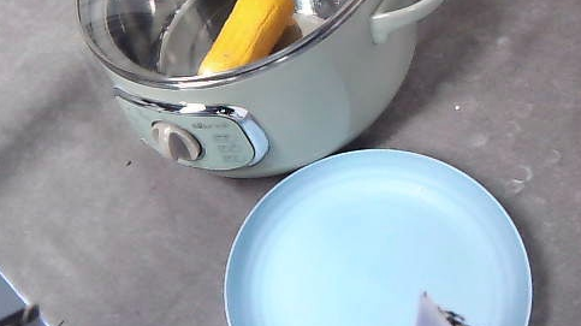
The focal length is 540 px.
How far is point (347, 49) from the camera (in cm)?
34.5
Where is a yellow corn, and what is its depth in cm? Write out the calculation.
Position in the image: (262, 12)
Edges: (227, 19), (273, 45)
Size in the image = sqrt((273 - 227)^2 + (45 - 19)^2) = 53 px
True size ≈ 4.0 cm
Depth = focal length * true size / size in the image = 540 * 4.0 / 53 = 40.8 cm
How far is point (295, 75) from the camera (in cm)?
34.2
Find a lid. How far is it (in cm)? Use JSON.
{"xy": [155, 0], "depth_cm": 46.7}
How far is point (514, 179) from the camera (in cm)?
39.1
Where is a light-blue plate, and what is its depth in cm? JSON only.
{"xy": [366, 229], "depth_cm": 40.3}
